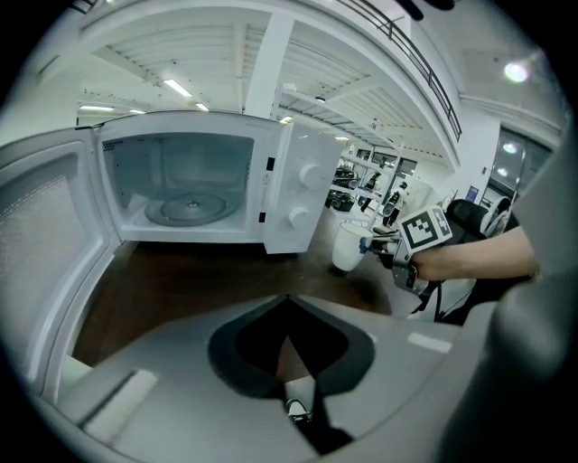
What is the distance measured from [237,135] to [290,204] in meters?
0.14

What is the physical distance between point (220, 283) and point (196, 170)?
1.254ft

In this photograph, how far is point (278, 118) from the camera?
4.08m

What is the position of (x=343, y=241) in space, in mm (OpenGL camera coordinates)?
(121, -22, -280)

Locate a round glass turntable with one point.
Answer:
(191, 205)

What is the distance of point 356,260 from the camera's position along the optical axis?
27.8 centimetres

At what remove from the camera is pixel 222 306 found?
174 mm

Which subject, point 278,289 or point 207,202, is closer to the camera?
point 278,289

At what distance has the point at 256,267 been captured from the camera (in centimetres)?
25.8

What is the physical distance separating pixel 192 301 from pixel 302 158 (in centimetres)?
26.6

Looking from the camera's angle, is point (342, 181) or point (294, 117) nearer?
point (342, 181)

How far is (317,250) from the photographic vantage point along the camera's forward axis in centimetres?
35.2

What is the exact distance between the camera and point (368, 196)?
1851 mm

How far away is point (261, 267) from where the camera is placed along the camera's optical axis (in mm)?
261

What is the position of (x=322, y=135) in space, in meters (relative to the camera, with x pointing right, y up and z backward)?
(0.052, 0.142, -0.173)

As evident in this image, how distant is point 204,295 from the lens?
0.587 ft

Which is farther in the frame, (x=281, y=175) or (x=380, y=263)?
(x=380, y=263)

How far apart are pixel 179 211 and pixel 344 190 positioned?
172.6 cm
